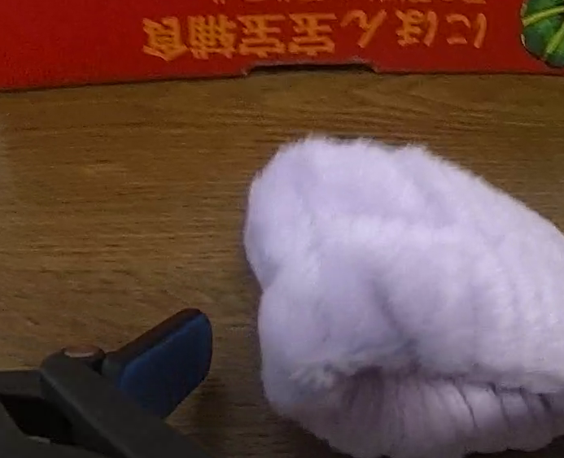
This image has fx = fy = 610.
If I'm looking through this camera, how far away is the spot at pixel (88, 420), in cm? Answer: 8 centimetres.
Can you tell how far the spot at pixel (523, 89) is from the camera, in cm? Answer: 26 centimetres.
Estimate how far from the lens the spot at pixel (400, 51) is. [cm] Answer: 26 centimetres.
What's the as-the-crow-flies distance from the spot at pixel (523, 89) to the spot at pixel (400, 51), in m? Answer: 0.06 metres.
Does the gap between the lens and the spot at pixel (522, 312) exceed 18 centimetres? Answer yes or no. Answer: No.
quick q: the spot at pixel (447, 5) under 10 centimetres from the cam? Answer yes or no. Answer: No.
